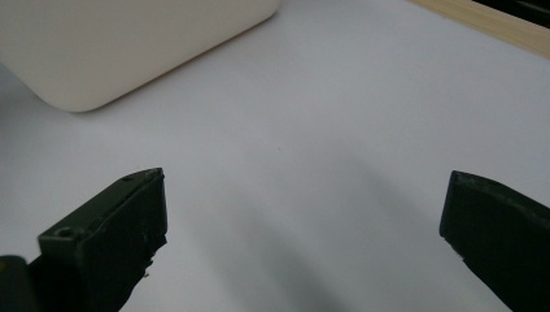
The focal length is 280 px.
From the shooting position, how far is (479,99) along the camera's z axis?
22.7cm

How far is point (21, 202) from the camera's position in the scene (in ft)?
0.634

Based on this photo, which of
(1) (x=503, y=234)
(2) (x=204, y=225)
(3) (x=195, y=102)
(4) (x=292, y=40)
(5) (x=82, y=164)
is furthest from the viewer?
(4) (x=292, y=40)

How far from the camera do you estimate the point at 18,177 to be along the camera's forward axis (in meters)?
0.204

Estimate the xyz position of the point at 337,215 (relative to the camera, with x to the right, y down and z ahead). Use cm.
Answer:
(4.1, 3.7, 17.8)

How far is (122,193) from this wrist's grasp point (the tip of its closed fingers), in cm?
6.3

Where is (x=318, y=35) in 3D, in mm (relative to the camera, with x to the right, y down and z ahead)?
(45, -123, 285)

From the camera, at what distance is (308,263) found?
16.3 centimetres

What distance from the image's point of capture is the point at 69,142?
22.0 centimetres

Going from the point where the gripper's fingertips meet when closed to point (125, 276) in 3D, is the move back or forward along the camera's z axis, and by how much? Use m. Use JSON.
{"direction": "back", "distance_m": 0.045}

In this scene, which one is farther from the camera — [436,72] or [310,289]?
[436,72]

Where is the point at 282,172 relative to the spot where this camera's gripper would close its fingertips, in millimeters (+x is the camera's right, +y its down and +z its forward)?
(-3, 2, 85)

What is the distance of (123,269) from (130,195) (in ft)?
0.059

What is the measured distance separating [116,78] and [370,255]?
22.6cm

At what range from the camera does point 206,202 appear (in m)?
0.187

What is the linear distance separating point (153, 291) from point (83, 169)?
0.109 m

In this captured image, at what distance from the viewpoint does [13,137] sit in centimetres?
22.5

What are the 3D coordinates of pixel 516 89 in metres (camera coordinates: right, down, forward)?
(0.202, -0.056, 0.232)

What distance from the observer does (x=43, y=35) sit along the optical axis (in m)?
0.176

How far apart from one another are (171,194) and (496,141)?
9.25 inches

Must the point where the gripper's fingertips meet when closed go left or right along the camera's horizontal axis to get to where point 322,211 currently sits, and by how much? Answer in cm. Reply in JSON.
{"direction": "right", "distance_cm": 2.2}

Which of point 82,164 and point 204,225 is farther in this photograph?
point 82,164

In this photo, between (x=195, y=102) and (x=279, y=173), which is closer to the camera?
(x=279, y=173)

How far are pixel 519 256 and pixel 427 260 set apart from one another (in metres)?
0.106

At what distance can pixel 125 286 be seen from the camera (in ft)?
0.221

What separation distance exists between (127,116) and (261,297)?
0.583 ft

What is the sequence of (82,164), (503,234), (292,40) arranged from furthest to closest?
1. (292,40)
2. (82,164)
3. (503,234)
